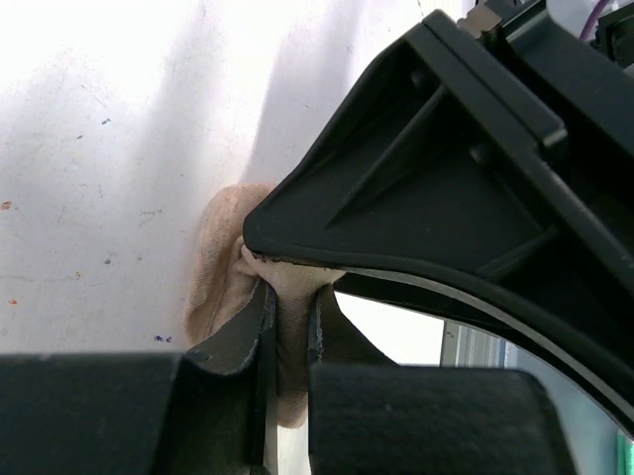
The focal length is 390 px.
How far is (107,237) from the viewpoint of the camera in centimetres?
12.7

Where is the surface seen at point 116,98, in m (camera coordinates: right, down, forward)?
(-0.067, -0.048, 0.130)

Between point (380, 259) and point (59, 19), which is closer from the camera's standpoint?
point (380, 259)

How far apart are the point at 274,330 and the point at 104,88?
100 mm

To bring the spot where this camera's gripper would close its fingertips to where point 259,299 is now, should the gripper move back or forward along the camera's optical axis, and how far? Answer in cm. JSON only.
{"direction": "back", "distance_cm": 3.4}

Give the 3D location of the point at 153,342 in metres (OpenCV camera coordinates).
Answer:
(-0.057, 0.036, 0.135)

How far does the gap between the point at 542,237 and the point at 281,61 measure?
14.5 cm

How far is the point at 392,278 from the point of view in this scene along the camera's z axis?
0.097 metres

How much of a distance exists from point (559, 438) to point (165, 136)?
14.3 cm

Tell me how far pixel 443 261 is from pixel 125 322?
0.104 metres

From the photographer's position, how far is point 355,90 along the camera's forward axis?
0.348 ft

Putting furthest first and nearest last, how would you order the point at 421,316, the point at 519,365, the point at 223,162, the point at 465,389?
the point at 519,365
the point at 421,316
the point at 223,162
the point at 465,389

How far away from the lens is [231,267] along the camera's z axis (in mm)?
149

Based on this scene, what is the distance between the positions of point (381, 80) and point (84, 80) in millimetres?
95

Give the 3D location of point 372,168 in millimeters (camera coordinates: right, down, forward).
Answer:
(15, -18, 98)

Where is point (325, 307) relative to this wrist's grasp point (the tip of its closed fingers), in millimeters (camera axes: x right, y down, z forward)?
(9, 1, -40)

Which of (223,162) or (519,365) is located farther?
(519,365)

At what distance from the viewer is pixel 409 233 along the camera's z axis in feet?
0.307

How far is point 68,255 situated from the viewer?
0.120 m

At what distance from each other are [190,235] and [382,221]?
79mm

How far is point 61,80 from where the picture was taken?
0.393ft

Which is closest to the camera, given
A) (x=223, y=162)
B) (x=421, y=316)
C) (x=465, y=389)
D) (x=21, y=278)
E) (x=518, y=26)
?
(x=465, y=389)

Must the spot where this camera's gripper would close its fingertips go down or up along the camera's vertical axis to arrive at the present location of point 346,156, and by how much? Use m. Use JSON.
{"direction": "up", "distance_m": 0.042}

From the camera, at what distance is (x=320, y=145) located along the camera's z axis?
116 millimetres

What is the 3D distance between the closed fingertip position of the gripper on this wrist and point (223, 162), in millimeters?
58

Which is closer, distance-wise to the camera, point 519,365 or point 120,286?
point 120,286

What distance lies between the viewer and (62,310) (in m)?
0.118
